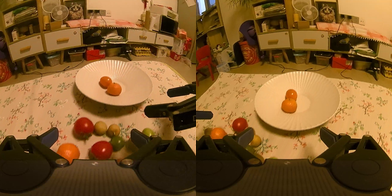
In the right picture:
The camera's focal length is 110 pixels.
Operator: How far away does the floor before low white-drawered cabinets @ (297, 67) sit from the point where this was shot?
Robot: Roughly 119.1 cm
Operator: Give me the depth of point (342, 116).
Robot: Roughly 25.2 cm
Operator: Work out how far point (262, 172) is from the camera's viewpoint.
Robot: Roughly 4.5 cm
Operator: Depth to point (239, 156), please.
Robot: Roughly 5.8 cm
Operator: what's the gap in depth from point (276, 79) to point (243, 38)
Robot: Roughly 88.8 cm
Operator: Distance from camera to point (315, 41): does it exceed 160 cm? Answer yes or no.
Robot: No
